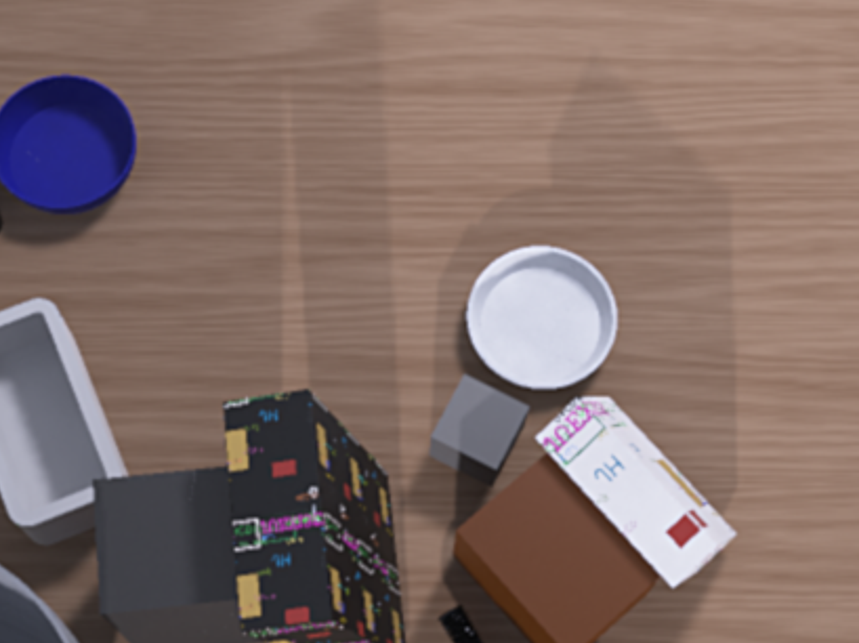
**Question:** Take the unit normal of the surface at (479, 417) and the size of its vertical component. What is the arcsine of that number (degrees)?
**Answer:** approximately 90°

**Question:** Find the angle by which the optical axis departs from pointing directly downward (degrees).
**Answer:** approximately 20°

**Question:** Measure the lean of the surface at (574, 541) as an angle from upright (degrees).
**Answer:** approximately 90°

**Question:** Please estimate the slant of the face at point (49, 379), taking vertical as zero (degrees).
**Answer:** approximately 90°

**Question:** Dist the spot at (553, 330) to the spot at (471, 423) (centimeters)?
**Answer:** approximately 8.7 cm

